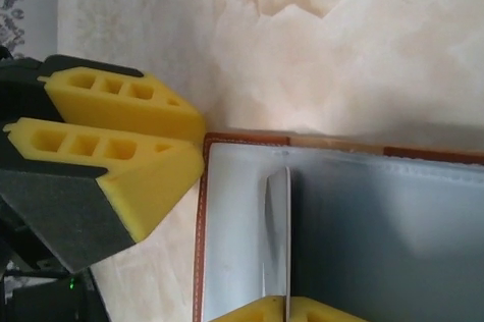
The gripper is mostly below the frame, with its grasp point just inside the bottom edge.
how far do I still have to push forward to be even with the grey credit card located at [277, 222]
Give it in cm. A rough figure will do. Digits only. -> 3
